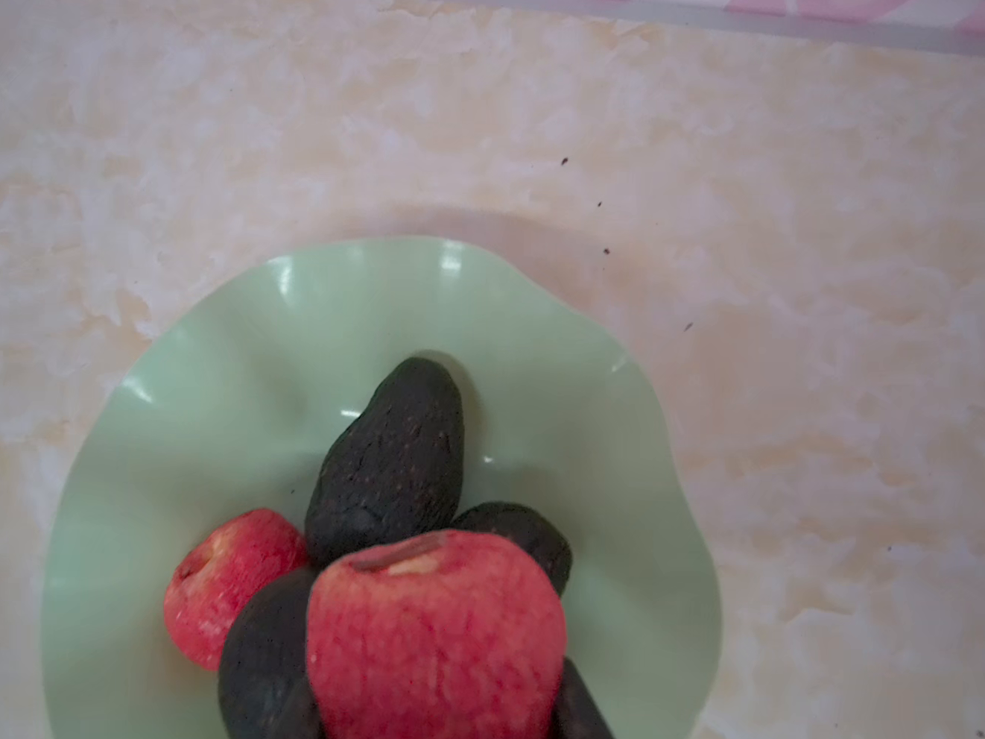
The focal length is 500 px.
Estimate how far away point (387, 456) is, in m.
0.183
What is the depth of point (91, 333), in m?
0.275
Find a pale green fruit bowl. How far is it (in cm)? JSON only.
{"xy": [222, 420], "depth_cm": 21.3}
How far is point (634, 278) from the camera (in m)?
0.246
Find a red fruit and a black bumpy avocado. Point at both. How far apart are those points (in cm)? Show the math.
Red fruit: at (396, 657), depth ~ 7.3 cm
Black bumpy avocado: at (390, 473), depth ~ 18.0 cm
Difference across the image ~ 1.5 cm
Depth difference = 18.0 - 7.3 = 10.7 cm
Total distance = sqrt(difference across the image**2 + depth difference**2) = sqrt(1.5**2 + 10.7**2) = 10.8 cm
